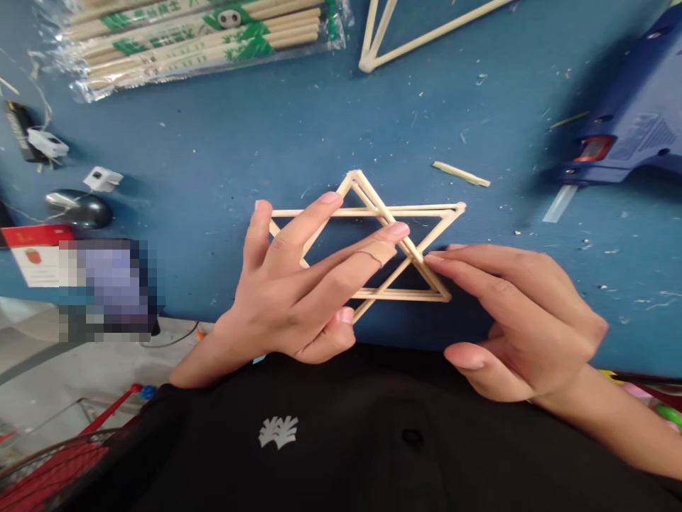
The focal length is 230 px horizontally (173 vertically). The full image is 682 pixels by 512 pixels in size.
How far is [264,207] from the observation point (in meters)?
0.15

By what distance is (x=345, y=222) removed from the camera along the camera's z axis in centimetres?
19.4

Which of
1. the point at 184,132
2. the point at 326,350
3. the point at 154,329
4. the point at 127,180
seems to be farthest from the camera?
the point at 154,329

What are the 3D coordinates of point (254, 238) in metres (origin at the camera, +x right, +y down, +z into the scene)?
(-0.061, -0.017, 0.156)

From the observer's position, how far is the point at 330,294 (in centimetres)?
12.3

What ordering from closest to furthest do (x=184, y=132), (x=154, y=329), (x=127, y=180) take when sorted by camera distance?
1. (x=184, y=132)
2. (x=127, y=180)
3. (x=154, y=329)

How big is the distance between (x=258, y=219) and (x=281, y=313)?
0.09 metres

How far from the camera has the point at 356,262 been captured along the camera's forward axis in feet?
0.41

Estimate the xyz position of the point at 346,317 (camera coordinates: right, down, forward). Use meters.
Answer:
(0.003, 0.057, 0.162)

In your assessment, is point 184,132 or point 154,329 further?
point 154,329

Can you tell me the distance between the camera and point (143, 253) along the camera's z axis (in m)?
0.25

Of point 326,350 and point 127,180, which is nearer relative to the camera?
point 326,350

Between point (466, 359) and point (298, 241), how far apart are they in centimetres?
11.9

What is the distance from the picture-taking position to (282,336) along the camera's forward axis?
15.5 centimetres

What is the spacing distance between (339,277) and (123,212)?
0.26 m

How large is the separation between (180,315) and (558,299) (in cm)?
33.8

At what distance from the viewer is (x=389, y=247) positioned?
0.448ft

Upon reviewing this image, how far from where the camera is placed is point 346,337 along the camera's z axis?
0.488 feet

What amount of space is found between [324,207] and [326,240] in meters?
0.07

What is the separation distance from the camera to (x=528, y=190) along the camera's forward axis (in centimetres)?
17.6

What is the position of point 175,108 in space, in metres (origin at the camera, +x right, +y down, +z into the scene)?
(-0.136, -0.161, 0.177)

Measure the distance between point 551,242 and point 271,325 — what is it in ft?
0.73
